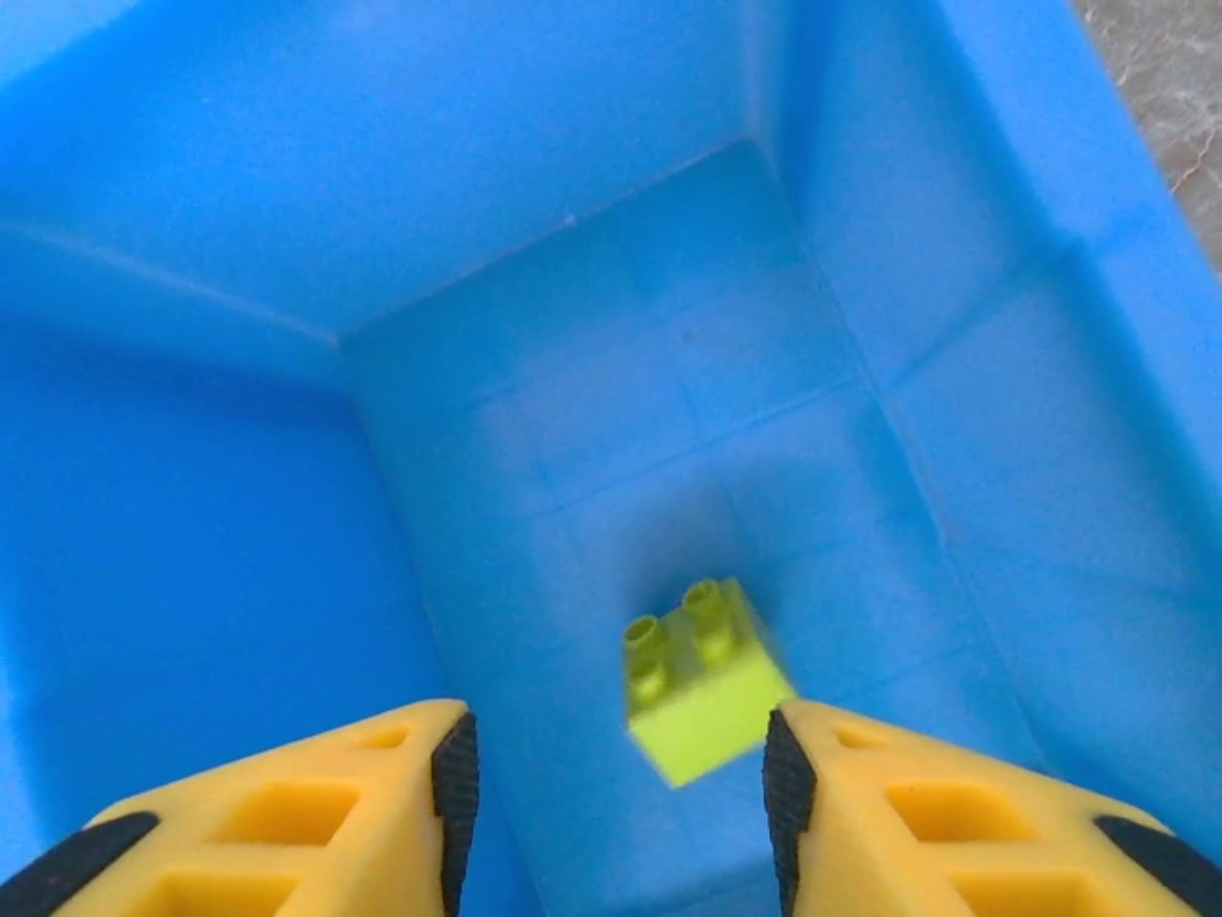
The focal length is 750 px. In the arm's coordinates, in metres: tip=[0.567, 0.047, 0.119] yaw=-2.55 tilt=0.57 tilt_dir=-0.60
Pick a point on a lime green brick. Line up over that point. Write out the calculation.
Lime green brick: pixel (701, 677)
Spot straight below the gripper: (689, 647)
Gap right in the image ≈ 0.003 m
Gap up in the image ≈ -0.004 m
Image right, in the arm's axes = (cos(yaw), sin(yaw)) = (cos(-2.55), sin(-2.55)) = (-0.830, -0.558)
Image up, in the arm's axes = (-sin(yaw), cos(yaw)) = (0.558, -0.830)
Move = gap right × image right + gap up × image up = 0.003 × (-0.830, -0.558) + (-0.004) × (0.558, -0.830) = (-0.005, 0.002) m
Goal = tip + move = (0.567, 0.047) + (-0.005, 0.002) = (0.562, 0.049) m
Distance to move = √((-0.005)² + 0.002²) = 0.005 m
Lined up before the move (within 0.02 m)? 0.005 < 0.02, so yes
